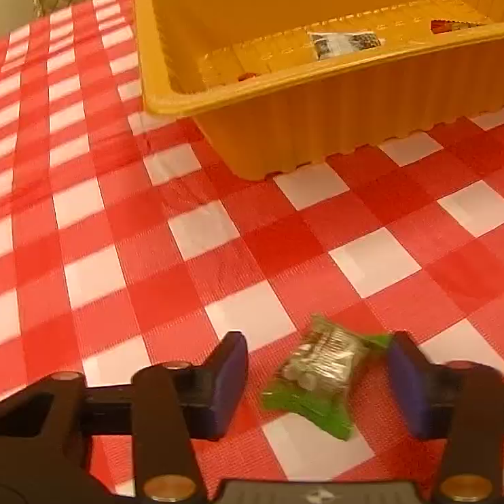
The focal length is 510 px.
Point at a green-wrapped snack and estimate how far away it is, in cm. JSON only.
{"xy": [311, 386], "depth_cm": 15.2}
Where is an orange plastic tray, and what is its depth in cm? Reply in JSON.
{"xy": [221, 21], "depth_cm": 34.3}
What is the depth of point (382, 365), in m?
0.167
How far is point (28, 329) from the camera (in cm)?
19.1
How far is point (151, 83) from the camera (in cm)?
19.3
